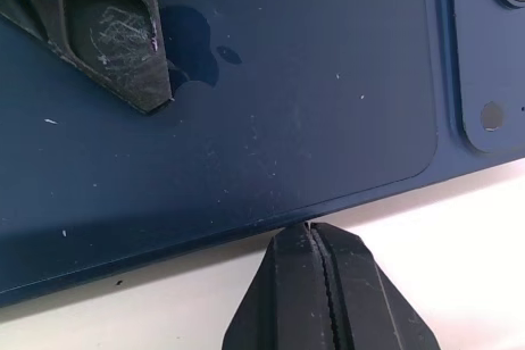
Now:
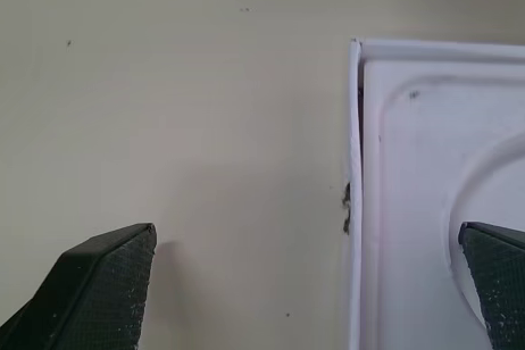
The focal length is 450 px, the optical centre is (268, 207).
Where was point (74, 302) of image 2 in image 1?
on the gripper
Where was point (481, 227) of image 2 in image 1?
on the gripper
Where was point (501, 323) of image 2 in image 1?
on the gripper
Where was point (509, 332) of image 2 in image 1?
on the gripper
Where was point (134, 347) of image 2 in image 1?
on the gripper
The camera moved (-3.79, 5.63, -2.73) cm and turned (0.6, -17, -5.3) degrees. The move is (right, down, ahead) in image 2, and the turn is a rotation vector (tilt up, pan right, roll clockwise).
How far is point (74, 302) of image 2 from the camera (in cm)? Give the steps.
In image 1: it moves with the camera, so can't triangulate
Estimated depth ≈ 6.4 cm
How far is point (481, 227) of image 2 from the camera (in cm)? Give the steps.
In image 1: it moves with the camera, so can't triangulate
Estimated depth ≈ 9.2 cm
